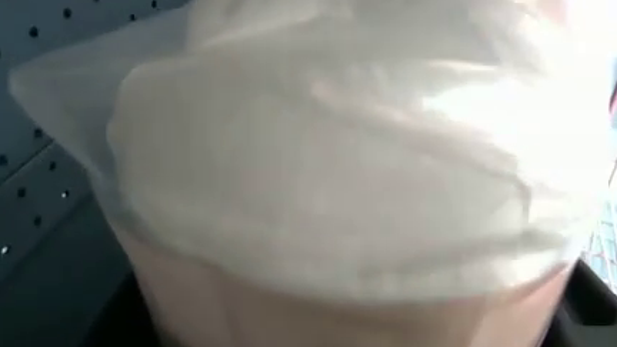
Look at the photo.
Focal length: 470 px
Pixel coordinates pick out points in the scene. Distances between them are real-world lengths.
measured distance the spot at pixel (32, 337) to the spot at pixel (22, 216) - 7.3 cm.
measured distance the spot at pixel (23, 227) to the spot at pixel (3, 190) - 2.7 cm.
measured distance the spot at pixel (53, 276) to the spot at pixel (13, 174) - 6.4 cm.
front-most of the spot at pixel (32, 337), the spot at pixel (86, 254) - The spot at pixel (32, 337).
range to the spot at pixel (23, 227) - 28.2 cm.
